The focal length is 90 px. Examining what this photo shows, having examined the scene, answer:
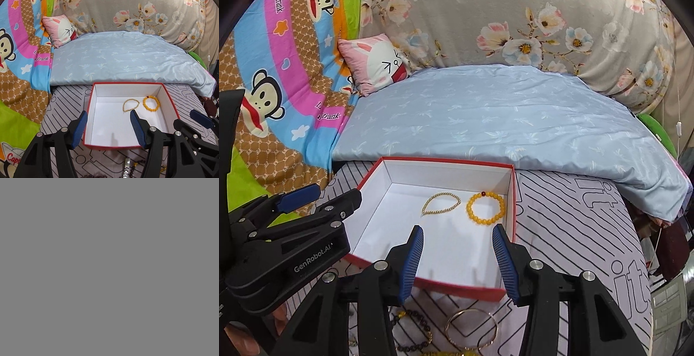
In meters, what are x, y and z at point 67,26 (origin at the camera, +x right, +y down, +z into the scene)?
(-0.402, -0.597, 0.640)

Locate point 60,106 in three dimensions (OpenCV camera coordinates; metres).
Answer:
(-0.167, 0.062, 0.278)

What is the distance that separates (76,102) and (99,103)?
8.2 cm

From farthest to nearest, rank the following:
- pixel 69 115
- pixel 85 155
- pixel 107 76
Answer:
pixel 107 76
pixel 69 115
pixel 85 155

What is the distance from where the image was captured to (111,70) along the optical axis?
367 mm

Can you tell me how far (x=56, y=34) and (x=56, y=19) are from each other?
15.9cm

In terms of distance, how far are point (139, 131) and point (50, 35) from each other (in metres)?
0.875

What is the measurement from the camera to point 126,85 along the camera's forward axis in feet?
0.911

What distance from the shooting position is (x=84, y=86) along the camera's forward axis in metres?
0.350

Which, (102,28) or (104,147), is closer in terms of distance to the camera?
(104,147)

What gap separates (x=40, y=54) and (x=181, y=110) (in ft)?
2.467

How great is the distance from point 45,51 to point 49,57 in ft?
0.297

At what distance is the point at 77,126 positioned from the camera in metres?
0.082

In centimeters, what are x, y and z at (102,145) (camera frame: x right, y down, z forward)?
(-1.8, 14.1, 19.6)

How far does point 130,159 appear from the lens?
0.550 ft

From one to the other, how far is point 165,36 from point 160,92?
99.9cm

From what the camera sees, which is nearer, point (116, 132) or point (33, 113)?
point (116, 132)

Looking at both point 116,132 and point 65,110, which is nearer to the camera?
point 116,132

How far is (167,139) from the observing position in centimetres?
6.2

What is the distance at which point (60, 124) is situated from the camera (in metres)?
0.230

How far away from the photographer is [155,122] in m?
0.237

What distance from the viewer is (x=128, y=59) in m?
0.441

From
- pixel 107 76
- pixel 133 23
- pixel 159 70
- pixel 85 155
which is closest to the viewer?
pixel 85 155
